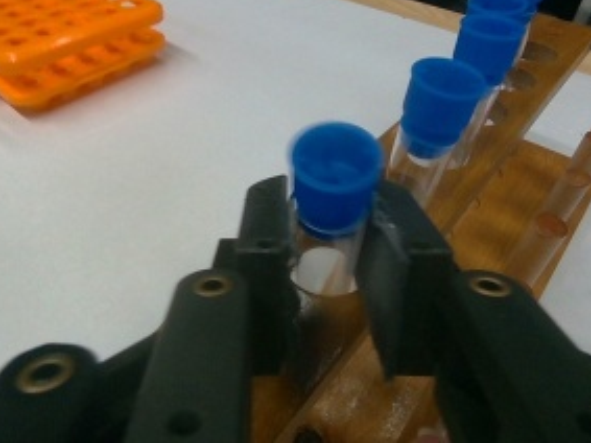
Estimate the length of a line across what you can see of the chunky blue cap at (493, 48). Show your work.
Physical size ≈ 1.5 cm
Edges: (458, 35), (515, 57)
Size in the image = √((515 − 458)² + (57 − 35)²) = 61 px
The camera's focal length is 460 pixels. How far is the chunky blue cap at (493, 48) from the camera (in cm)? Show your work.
Depth = focal length × physical size ÷ size in the image = 460 × 1.5 ÷ 61 = 11.3 cm
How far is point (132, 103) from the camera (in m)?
0.322
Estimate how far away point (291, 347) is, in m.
0.083
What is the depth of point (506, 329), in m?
0.059
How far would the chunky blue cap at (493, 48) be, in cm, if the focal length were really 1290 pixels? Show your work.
Depth = focal length × physical size ÷ size in the image = 1290 × 1.5 ÷ 61 = 31.7 cm
